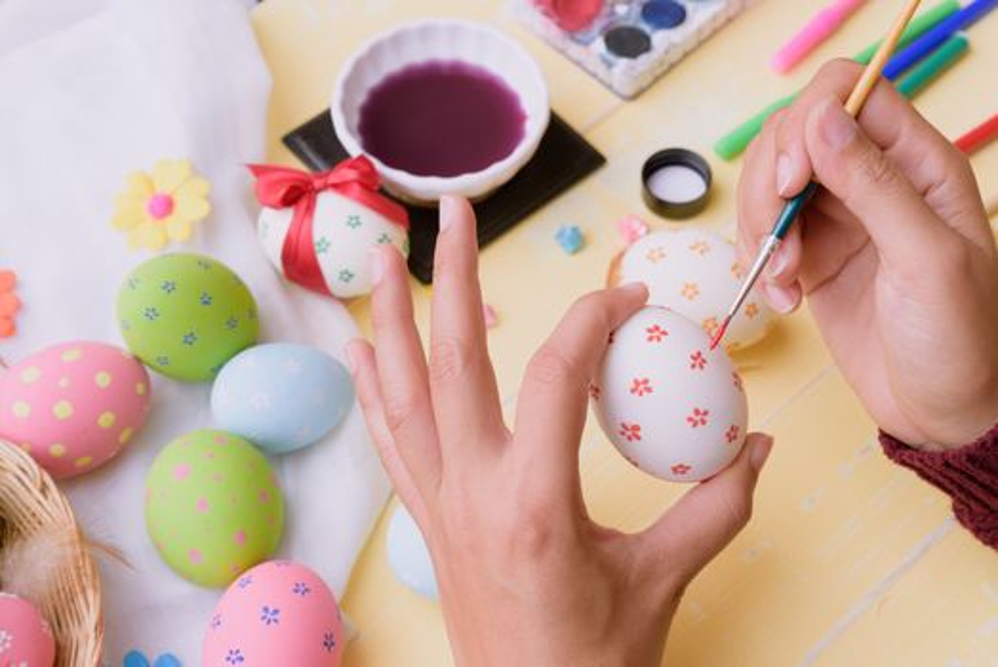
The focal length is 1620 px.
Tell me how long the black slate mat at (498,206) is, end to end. Roughly 13.0 cm
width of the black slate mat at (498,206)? Roughly 8.6 cm
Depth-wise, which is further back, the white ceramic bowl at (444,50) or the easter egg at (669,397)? The white ceramic bowl
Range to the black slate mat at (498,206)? Roughly 65.9 cm
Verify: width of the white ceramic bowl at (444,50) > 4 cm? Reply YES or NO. YES
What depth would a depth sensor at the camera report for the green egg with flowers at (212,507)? Roughly 56.3 cm
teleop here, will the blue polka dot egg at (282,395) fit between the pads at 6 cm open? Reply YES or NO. YES
